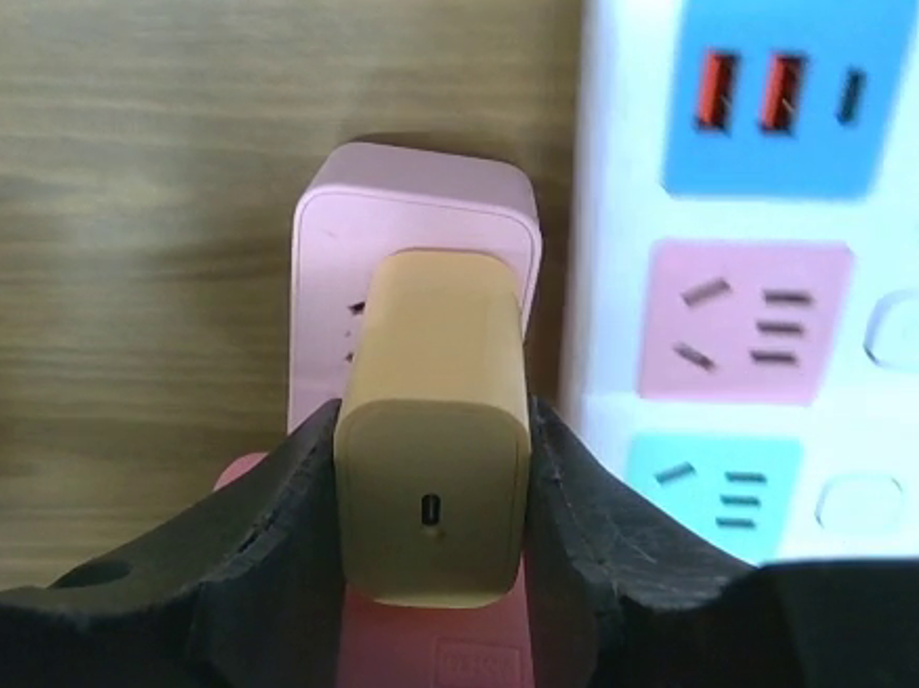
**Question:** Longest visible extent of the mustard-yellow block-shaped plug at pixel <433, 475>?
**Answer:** around 5.8 cm

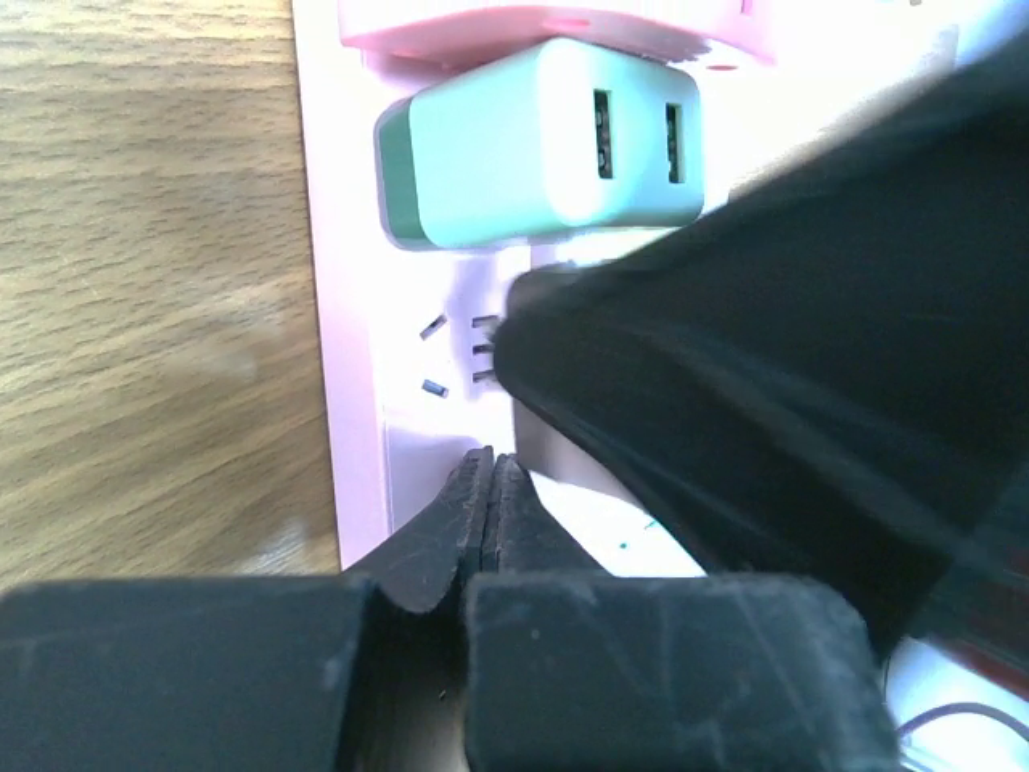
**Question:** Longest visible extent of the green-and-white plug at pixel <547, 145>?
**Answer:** around 5.9 cm

